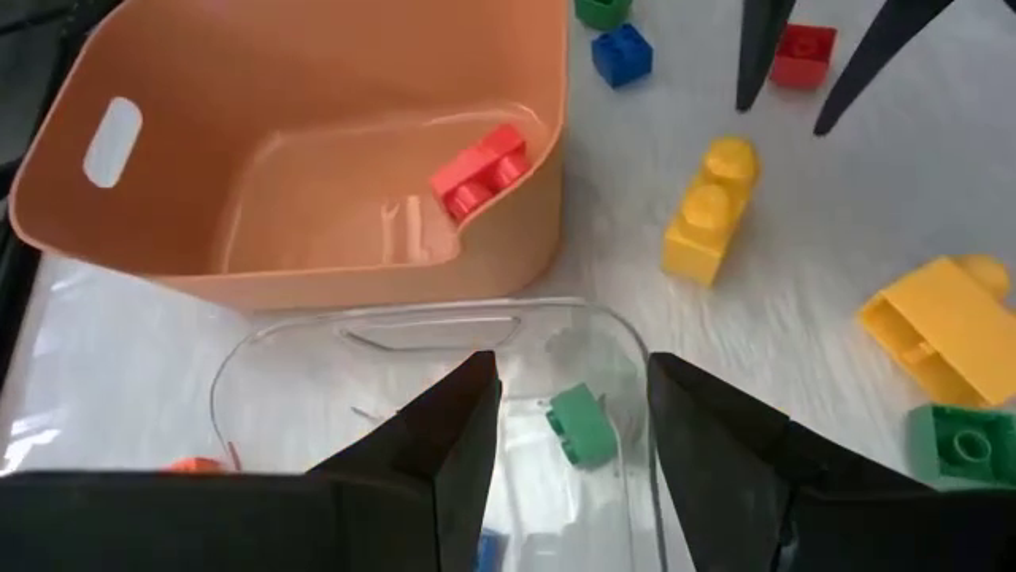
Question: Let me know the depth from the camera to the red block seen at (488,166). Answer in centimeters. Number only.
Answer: 31.7

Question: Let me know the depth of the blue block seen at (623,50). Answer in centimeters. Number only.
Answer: 34.8

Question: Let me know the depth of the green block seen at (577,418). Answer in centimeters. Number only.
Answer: 24.5

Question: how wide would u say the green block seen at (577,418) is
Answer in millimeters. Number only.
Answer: 24

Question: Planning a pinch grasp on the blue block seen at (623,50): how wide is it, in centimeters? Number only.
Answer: 3.8

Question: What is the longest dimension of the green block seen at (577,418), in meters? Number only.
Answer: 0.038

